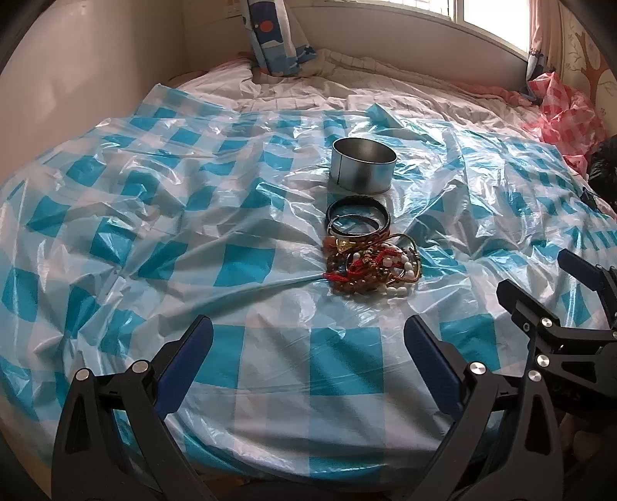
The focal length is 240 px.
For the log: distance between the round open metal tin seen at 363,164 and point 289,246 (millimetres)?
150 mm
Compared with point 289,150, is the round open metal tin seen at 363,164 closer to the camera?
yes
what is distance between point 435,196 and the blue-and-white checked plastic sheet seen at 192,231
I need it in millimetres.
326 mm
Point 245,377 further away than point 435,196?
no
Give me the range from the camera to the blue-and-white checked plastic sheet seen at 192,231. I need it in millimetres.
265 mm
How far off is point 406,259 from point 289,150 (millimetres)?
307 mm
